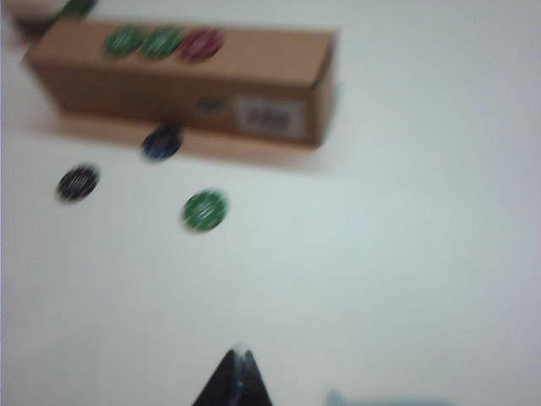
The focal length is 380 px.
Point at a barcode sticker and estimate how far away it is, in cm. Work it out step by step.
Position in the image: (275, 117)
Edges: (236, 114), (303, 121)
Span in the image = √((303 - 236)² + (121 - 114)²) = 67 px
Actual span ≈ 6.0 cm
Distance = focal length · actual span / span in the image = 380 · 6.0 / 67 = 34.0 cm
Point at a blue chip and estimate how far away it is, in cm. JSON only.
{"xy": [164, 141], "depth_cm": 37.3}
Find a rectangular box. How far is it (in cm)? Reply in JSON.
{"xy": [265, 86], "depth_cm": 30.1}
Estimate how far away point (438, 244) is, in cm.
27.9
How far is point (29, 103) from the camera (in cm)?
43.8
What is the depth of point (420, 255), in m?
0.276
